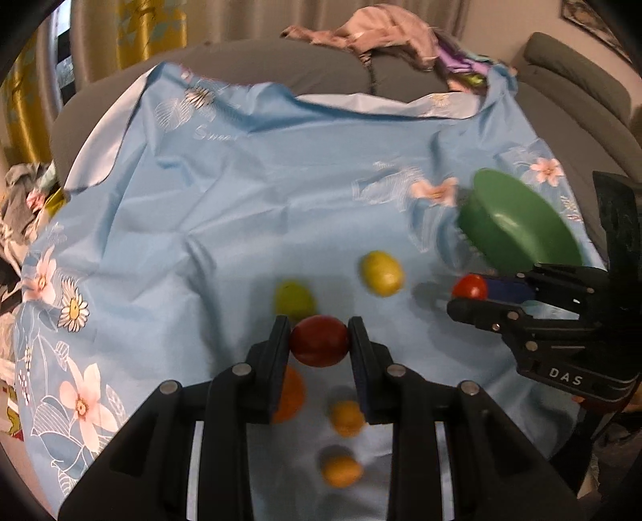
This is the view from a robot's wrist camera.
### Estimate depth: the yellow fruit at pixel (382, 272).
21.3 cm.

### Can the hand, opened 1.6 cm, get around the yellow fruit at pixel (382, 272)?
No.

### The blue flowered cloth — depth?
26.1 cm.

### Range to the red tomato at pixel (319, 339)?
10.5 cm.

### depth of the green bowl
31.5 cm.

